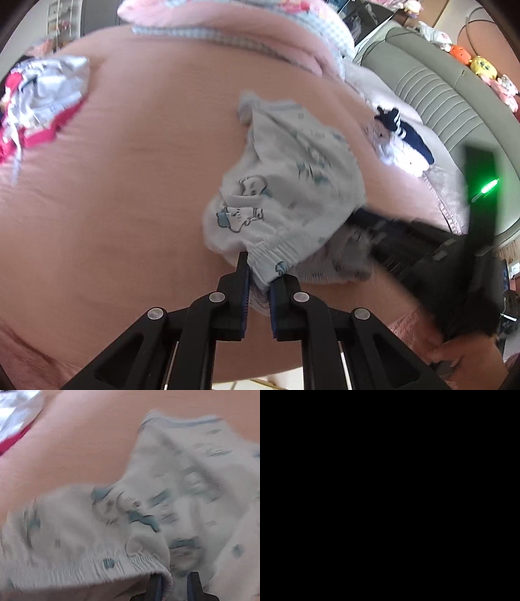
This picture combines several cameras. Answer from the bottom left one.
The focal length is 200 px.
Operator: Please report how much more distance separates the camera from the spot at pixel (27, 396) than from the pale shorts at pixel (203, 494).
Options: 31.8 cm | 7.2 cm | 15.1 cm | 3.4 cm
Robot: 31.8 cm
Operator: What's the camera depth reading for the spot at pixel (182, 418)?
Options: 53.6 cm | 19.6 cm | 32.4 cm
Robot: 32.4 cm
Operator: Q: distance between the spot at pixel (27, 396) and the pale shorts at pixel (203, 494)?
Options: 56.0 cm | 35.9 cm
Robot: 56.0 cm
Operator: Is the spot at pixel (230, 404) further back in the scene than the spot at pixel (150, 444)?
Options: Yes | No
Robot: Yes
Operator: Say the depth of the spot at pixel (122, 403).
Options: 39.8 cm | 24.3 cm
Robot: 39.8 cm
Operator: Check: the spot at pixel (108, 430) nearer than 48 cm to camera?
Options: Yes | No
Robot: Yes
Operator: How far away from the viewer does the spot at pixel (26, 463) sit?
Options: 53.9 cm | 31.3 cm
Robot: 31.3 cm
